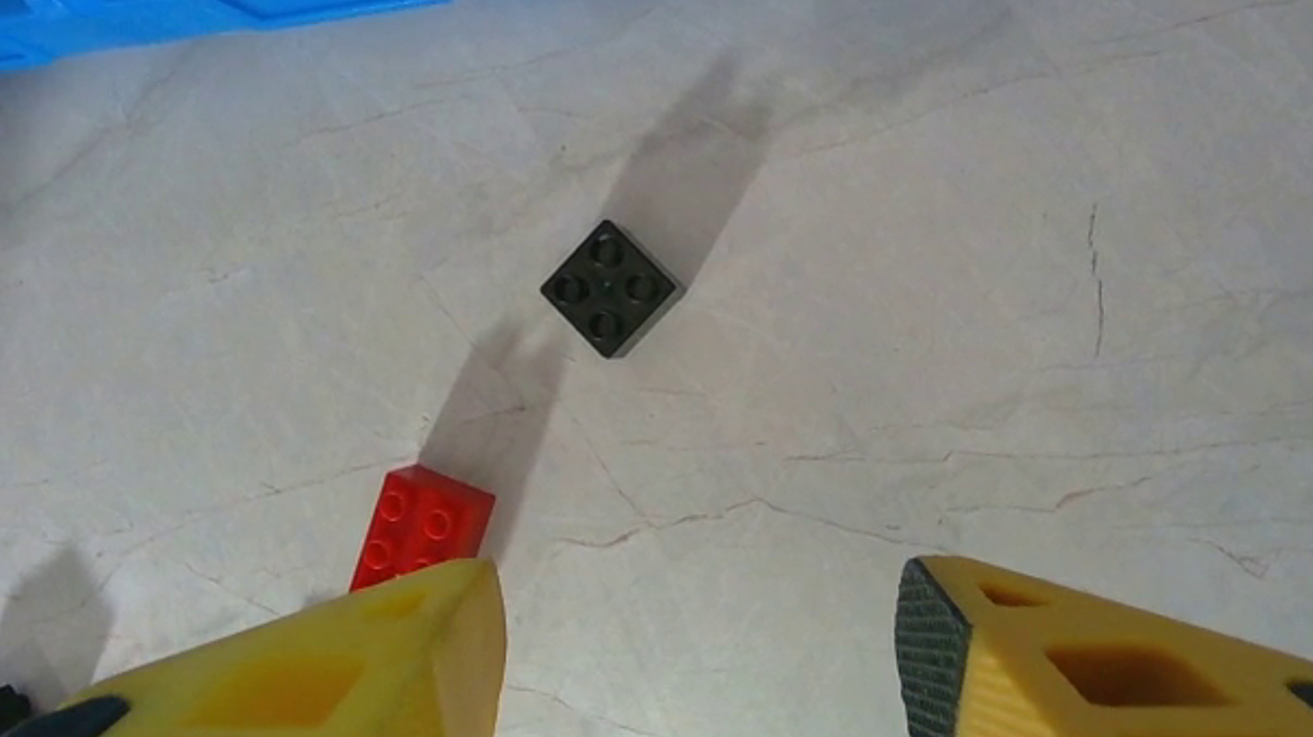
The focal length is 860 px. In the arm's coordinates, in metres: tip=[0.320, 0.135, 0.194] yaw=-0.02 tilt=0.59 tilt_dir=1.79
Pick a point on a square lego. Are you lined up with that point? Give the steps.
Square lego: at (611, 286)
Spot straight below the gripper: (790, 458)
Offset right in the picture ~ -0.053 m
Offset up in the picture ~ 0.054 m
Picture right, in the arm's axes = (cos(yaw), sin(yaw)) = (cos(-0.02), sin(-0.02)) = (1.000, -0.020)
Picture up, in the arm's axes = (-sin(yaw), cos(yaw)) = (0.020, 1.000)
Move = offset right * picture right + offset up * picture up = -0.053 * (1.000, -0.020) + 0.054 * (0.020, 1.000) = (-0.052, 0.055) m
New position = tip + move = (0.320, 0.135) + (-0.052, 0.055) = (0.268, 0.190) m
Distance to move = sqrt((-0.052)**2 + 0.055**2) = 0.076 m
Lined up (within 0.02 m)? 0.076 >= 0.02, so no
